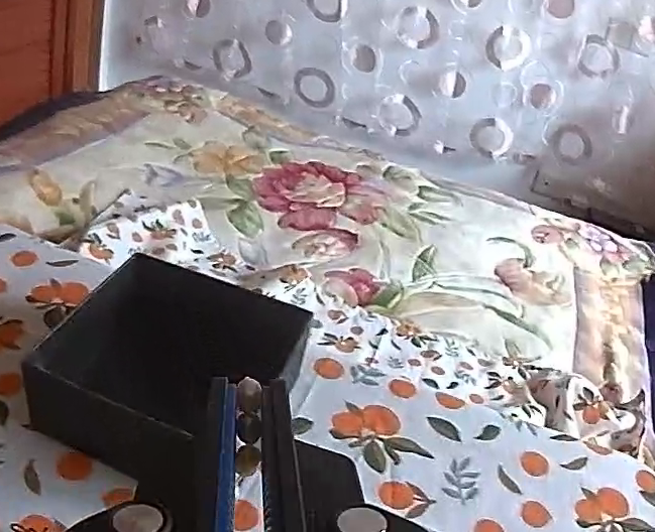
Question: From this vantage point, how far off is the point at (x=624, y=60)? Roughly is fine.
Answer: 1.8 m

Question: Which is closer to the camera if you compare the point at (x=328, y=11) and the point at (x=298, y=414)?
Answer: the point at (x=298, y=414)

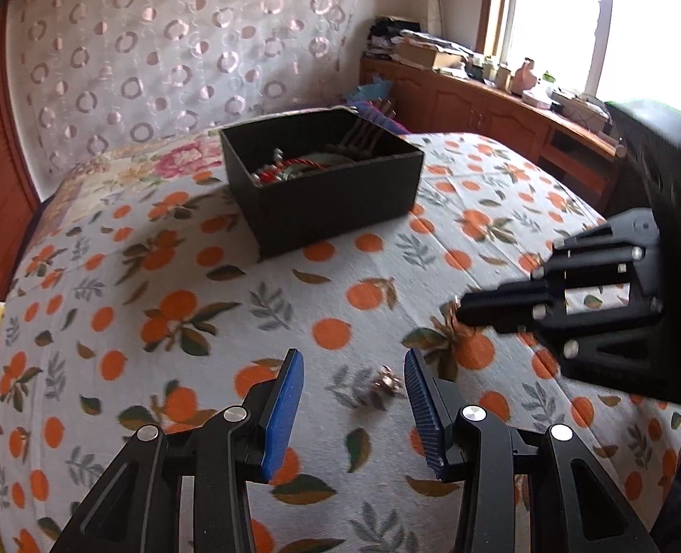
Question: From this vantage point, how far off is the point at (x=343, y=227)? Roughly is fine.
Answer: 0.2 m

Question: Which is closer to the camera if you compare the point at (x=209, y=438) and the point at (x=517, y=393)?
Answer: the point at (x=209, y=438)

